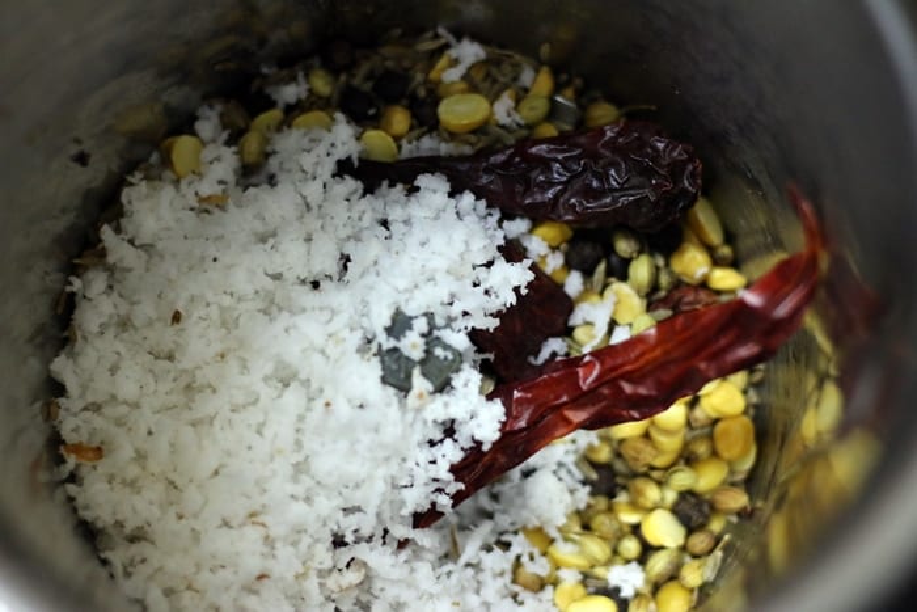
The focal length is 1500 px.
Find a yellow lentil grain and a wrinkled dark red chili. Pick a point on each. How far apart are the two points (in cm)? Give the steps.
Yellow lentil grain: at (463, 112), depth ~ 18.4 cm
Wrinkled dark red chili: at (646, 367), depth ~ 16.5 cm
Gap across the image ~ 3.7 cm
Depth gap = 18.4 - 16.5 = 1.9 cm
Total distance = sqrt(gap across the image**2 + depth gap**2) = sqrt(3.7**2 + 1.9**2) = 4.2 cm
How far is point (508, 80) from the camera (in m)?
0.188
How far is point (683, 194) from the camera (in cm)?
17.6
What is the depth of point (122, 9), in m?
0.160
